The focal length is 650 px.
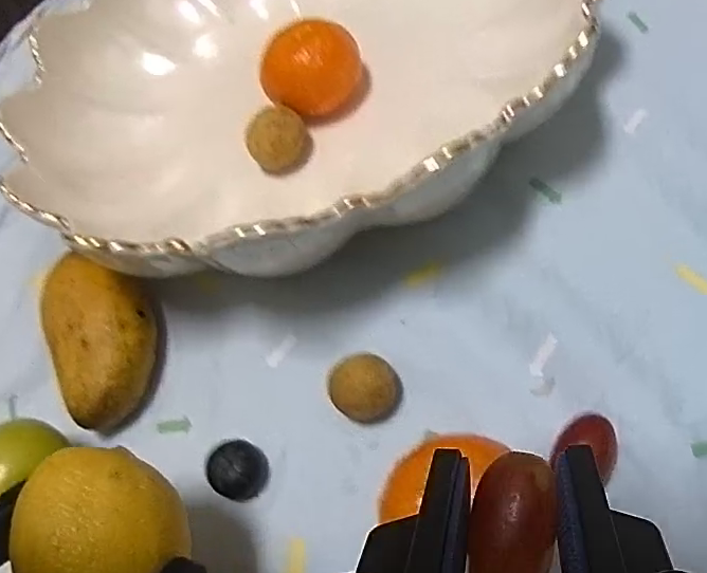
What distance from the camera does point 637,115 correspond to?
24.2cm

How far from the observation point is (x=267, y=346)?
0.242 meters

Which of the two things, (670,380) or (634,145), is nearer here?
(670,380)

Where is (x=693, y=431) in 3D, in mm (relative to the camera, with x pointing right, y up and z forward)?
(103, -45, 177)

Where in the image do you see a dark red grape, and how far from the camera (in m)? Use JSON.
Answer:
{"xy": [514, 531], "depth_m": 0.105}

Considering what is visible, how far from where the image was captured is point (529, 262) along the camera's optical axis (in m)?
0.226

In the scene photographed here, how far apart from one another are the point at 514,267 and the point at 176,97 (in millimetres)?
204

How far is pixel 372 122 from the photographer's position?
27.6 cm

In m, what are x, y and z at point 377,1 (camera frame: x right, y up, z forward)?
(0.007, 0.149, 0.321)

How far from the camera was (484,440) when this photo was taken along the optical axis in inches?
7.14

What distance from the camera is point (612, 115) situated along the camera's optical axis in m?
0.246

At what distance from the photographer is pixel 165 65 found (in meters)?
0.336

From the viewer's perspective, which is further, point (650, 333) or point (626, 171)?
point (626, 171)

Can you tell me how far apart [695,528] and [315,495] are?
0.396 feet

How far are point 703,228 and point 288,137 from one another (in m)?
0.165

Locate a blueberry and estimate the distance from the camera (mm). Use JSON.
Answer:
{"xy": [237, 469], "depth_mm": 211}

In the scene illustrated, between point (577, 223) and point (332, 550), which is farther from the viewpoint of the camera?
point (577, 223)

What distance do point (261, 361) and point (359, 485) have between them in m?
0.061

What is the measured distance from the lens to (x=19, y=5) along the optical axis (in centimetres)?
65.5
